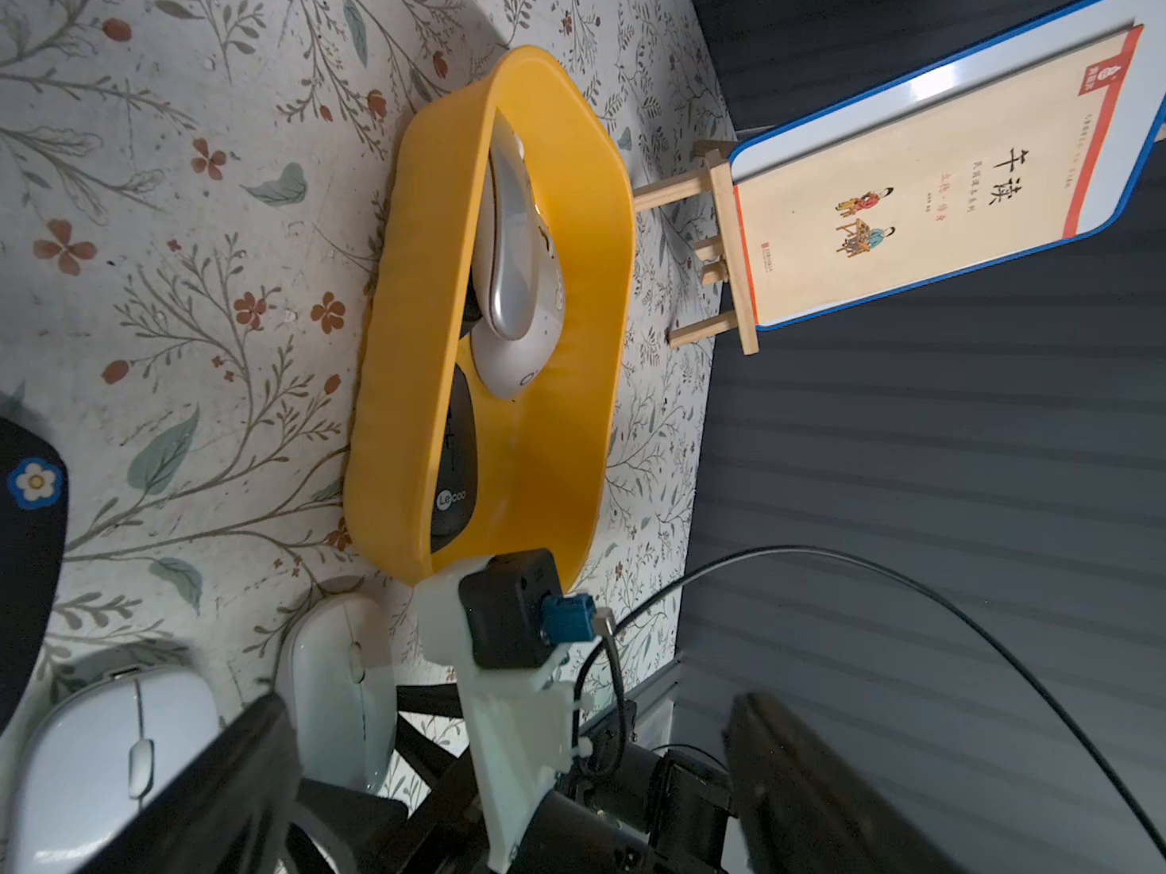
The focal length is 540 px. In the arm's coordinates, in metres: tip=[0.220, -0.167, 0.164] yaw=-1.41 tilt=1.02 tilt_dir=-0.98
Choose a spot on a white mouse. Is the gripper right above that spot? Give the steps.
White mouse: pixel (113, 743)
Spot straight below the gripper: (134, 551)
Offset right in the picture ~ -0.017 m
Offset up in the picture ~ -0.047 m
Picture right, in the arm's axes = (cos(yaw), sin(yaw)) = (cos(-1.41), sin(-1.41)) = (0.160, -0.987)
Picture up, in the arm's axes = (-sin(yaw), cos(yaw)) = (0.987, 0.160)
Move = offset right * picture right + offset up * picture up = -0.017 * (0.160, -0.987) + (-0.047) * (0.987, 0.160) = (-0.049, 0.009) m
New position = tip + move = (0.220, -0.167) + (-0.049, 0.009) = (0.171, -0.158) m
Distance to move = sqrt((-0.049)**2 + 0.009**2) = 0.050 m
Lined up (within 0.02 m)? 0.050 >= 0.02, so no
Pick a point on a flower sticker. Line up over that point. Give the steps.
Flower sticker: pixel (34, 482)
Spot straight below the gripper: (134, 551)
Offset right in the picture ~ -0.029 m
Offset up in the picture ~ 0.030 m
Picture right, in the arm's axes = (cos(yaw), sin(yaw)) = (cos(-1.41), sin(-1.41)) = (0.160, -0.987)
Picture up, in the arm's axes = (-sin(yaw), cos(yaw)) = (0.987, 0.160)
Move = offset right * picture right + offset up * picture up = -0.029 * (0.160, -0.987) + 0.030 * (0.987, 0.160) = (0.025, 0.033) m
New position = tip + move = (0.220, -0.167) + (0.025, 0.033) = (0.245, -0.134) m
Distance to move = sqrt(0.025**2 + 0.033**2) = 0.041 m
Already lined up (within 0.02 m)? 0.041 >= 0.02, so no
